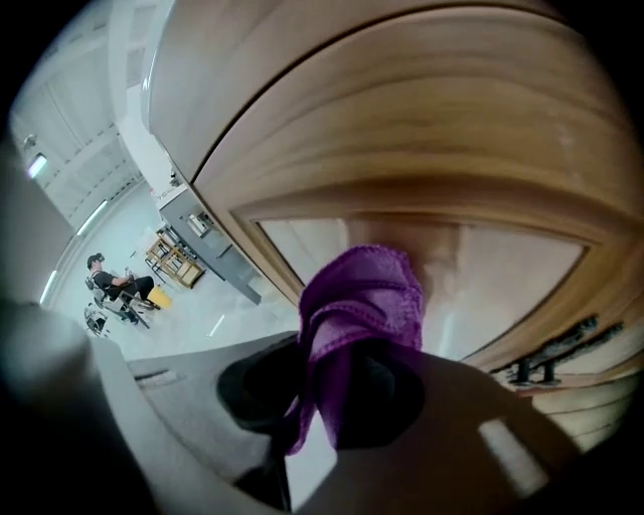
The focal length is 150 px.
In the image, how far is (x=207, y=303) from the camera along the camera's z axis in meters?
1.278

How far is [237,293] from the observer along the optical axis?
1.206 metres

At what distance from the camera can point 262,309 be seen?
3.263ft

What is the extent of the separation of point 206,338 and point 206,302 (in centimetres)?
44.3

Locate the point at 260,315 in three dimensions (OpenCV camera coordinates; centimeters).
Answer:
(-42.6, 41.4, 96.8)

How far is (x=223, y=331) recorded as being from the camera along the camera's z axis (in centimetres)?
97.5

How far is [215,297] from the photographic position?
1.298 m

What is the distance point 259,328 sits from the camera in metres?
0.899

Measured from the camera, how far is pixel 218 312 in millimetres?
1132

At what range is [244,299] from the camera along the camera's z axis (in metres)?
1.128

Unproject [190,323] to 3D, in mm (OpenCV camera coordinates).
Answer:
(-1314, 683, 1169)

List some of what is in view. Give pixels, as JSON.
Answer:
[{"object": "cabinet", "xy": [424, 132]}, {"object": "cloth", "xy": [361, 301]}]
